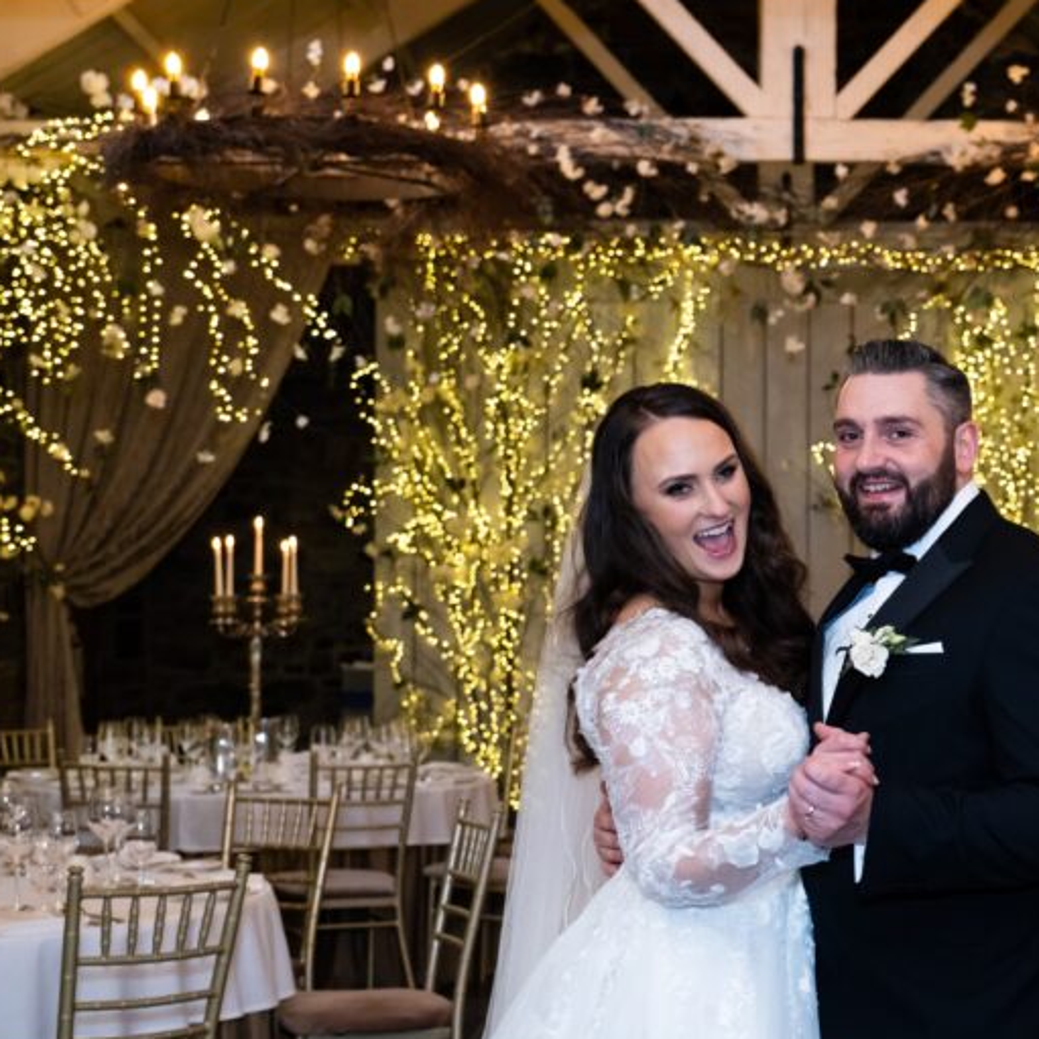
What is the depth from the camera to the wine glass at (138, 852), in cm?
583.6
